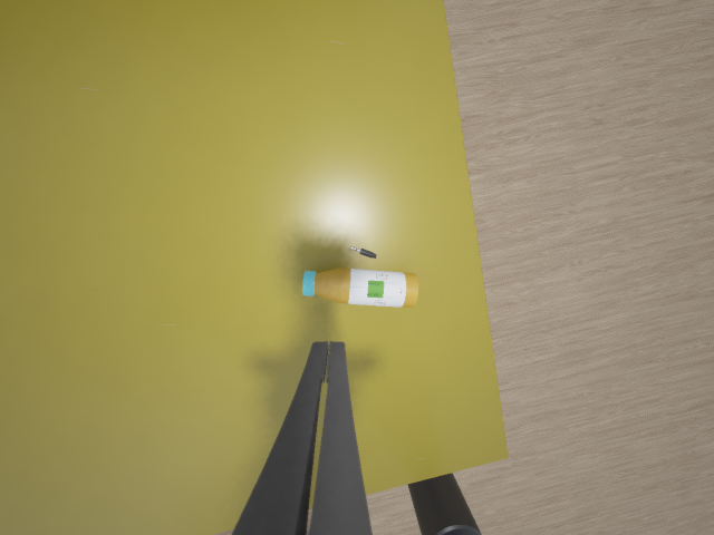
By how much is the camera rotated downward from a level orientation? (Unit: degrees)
81
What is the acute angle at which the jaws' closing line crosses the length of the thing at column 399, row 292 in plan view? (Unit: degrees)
5
